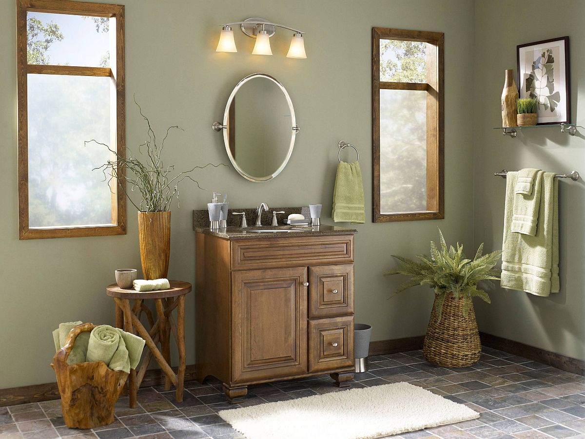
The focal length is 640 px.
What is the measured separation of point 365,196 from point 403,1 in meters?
1.26

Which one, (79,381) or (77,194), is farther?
(77,194)

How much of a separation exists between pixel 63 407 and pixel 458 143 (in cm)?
292

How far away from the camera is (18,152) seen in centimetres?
320

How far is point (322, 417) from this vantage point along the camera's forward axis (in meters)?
3.03

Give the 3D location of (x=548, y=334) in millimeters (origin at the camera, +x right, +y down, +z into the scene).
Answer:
(1539, 696, 3883)

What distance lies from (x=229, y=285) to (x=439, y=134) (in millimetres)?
1898

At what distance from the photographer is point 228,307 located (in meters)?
3.20

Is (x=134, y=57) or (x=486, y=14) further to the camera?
(x=486, y=14)

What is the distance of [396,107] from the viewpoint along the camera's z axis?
4.19 m

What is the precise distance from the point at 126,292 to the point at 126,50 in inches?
50.2

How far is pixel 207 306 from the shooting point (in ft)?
11.4

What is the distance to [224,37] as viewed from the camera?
11.6 feet

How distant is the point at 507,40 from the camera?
13.4 feet

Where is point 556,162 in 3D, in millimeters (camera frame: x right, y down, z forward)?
(1551, -338, 3789)

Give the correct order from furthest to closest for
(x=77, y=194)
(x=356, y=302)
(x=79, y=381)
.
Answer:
(x=356, y=302)
(x=77, y=194)
(x=79, y=381)

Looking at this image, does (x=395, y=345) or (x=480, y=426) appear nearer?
(x=480, y=426)

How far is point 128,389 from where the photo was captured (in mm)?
3389

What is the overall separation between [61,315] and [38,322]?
11cm

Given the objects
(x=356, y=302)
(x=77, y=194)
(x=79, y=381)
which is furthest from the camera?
(x=356, y=302)

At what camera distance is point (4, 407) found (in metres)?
3.22

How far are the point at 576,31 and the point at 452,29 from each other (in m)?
0.86

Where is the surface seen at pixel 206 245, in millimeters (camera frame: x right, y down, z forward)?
(-459, 141, 3459)
